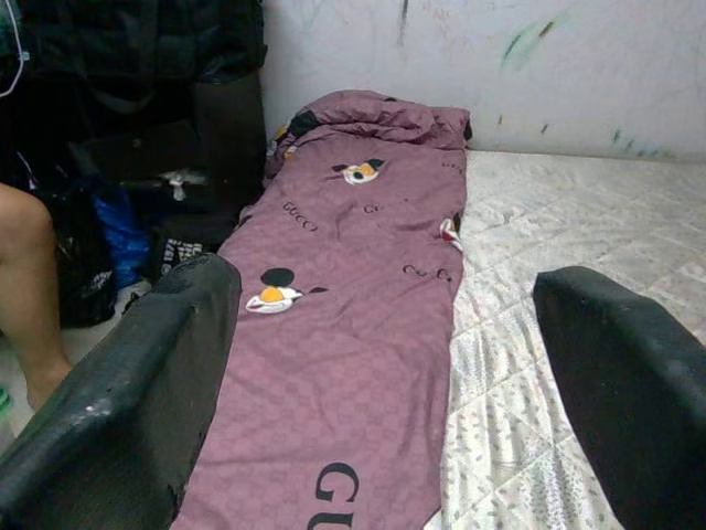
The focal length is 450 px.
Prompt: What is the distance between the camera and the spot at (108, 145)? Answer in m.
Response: Around 1.065 m.

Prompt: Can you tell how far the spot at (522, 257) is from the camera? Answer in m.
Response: 0.828 m or so.

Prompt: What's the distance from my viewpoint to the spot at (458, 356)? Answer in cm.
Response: It's 62.7 cm away.

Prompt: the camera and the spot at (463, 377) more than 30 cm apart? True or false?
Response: true

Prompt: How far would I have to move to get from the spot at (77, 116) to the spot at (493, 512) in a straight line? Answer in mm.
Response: My estimate is 1177 mm.

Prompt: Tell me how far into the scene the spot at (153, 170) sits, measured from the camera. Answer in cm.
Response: Approximately 108.8 cm.

